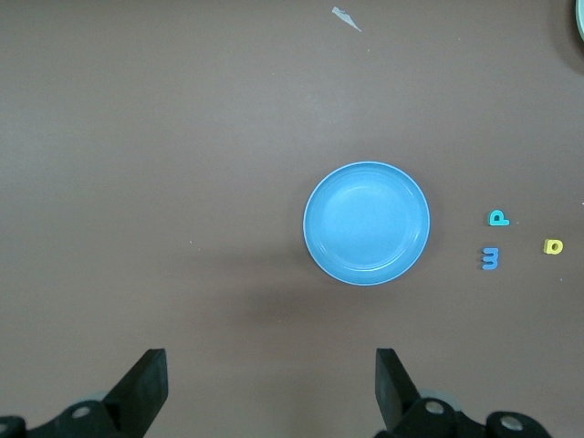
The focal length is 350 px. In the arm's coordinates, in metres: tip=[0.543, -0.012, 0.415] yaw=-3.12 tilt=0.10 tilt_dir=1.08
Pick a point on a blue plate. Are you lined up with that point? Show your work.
Blue plate: pixel (366, 224)
Where the gripper would land: (301, 215)
Gap right in the picture ≈ 0.105 m
Gap up in the picture ≈ -0.013 m
Picture right, in the arm's axes = (cos(yaw), sin(yaw)) = (cos(-3.12), sin(-3.12)) = (-1.000, -0.022)
Picture up, in the arm's axes = (-sin(yaw), cos(yaw)) = (0.022, -1.000)
Move = gap right * picture right + gap up * picture up = 0.105 * (-1.000, -0.022) + (-0.013) * (0.022, -1.000) = (-0.105, 0.011) m
Goal = tip + move = (0.543, -0.012) + (-0.105, 0.011) = (0.438, -0.001) m
Distance to move = sqrt((-0.105)^2 + 0.011^2) = 0.106 m
Lined up (within 0.02 m)? 0.106 >= 0.02, so no
